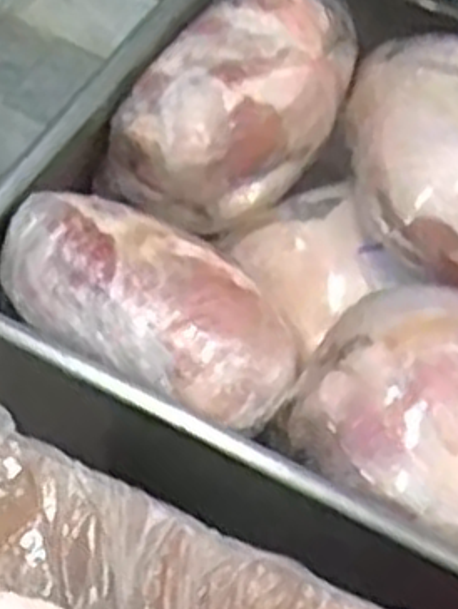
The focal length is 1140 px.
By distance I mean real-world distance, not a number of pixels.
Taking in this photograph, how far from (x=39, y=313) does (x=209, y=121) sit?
0.881 ft

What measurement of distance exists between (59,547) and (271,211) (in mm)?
487

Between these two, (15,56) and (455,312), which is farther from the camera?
(15,56)

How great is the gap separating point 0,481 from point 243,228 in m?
0.439

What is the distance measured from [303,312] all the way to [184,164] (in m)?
0.176

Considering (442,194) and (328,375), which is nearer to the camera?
(328,375)

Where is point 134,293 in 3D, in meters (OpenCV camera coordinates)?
(-0.076, -0.008, 0.913)

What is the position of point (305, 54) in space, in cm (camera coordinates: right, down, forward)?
(7.4, -24.6, 114.4)

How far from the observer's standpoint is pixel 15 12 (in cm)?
197.3

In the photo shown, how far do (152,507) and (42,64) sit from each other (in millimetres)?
1350

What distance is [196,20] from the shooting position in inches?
44.24

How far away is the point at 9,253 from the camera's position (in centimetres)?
93.9

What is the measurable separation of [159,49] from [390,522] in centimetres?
50.8

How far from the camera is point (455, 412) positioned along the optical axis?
2.967 ft

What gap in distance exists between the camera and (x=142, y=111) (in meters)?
1.070

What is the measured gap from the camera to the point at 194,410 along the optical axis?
88.2 cm

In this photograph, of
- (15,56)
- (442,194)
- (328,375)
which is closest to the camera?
(328,375)

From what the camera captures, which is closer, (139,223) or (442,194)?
(139,223)

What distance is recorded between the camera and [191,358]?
0.897 metres

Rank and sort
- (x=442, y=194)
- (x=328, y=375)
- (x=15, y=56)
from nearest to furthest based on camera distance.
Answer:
(x=328, y=375), (x=442, y=194), (x=15, y=56)

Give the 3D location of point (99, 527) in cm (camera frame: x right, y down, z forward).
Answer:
(-8.7, 14.9, 75.0)

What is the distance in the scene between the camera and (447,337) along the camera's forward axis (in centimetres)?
95.7

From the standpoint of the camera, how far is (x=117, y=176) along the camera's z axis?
3.570 ft
